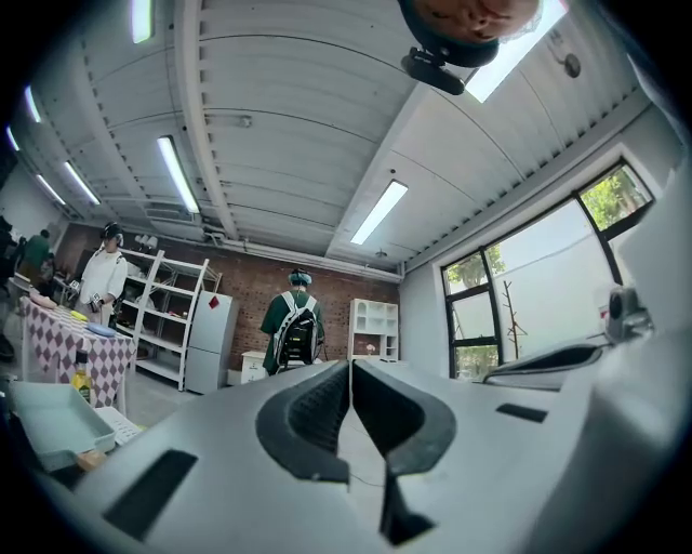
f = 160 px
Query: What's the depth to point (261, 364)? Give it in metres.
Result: 2.079 metres
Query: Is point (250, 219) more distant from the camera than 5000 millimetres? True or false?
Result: False
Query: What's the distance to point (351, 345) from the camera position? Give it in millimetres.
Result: 3008 millimetres
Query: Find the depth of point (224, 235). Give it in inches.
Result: 103.0 inches
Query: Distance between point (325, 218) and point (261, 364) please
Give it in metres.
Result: 2.492 metres
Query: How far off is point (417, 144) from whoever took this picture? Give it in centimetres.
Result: 135.5 centimetres
